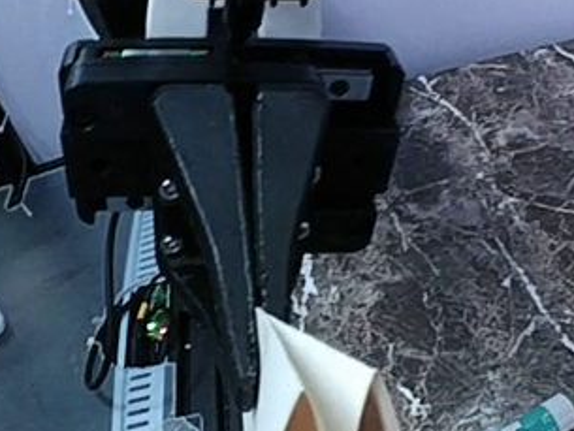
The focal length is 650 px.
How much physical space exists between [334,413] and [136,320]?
0.45 meters

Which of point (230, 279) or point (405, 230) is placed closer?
point (230, 279)

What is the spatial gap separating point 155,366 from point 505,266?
27.5cm

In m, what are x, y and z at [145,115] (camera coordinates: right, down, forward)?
(-0.038, -0.027, 0.171)

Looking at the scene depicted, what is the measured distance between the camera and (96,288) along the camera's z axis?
562 mm

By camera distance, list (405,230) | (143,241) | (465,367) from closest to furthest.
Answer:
(465,367) → (405,230) → (143,241)

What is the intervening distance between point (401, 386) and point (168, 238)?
272 millimetres

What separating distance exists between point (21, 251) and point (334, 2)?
1.387 ft

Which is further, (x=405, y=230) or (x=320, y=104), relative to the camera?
(x=405, y=230)

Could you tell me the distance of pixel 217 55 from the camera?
17.5 centimetres

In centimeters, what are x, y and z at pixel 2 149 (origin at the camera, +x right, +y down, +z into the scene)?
(-34.1, -8.1, 72.2)

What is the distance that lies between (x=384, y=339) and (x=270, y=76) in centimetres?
30.9

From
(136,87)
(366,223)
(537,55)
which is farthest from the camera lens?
(537,55)

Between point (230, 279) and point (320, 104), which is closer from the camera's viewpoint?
point (230, 279)

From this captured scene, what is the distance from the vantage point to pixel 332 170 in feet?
0.67

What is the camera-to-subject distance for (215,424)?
1.387 feet

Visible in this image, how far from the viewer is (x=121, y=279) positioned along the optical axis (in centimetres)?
56.2

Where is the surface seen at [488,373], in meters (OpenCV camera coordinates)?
(0.132, 0.102, 0.400)

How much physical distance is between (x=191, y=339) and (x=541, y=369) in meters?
0.26

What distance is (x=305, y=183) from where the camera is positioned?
155 mm

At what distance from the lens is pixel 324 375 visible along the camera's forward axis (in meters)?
0.09

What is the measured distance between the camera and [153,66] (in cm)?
16.9

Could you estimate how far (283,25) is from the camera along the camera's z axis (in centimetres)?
18.4
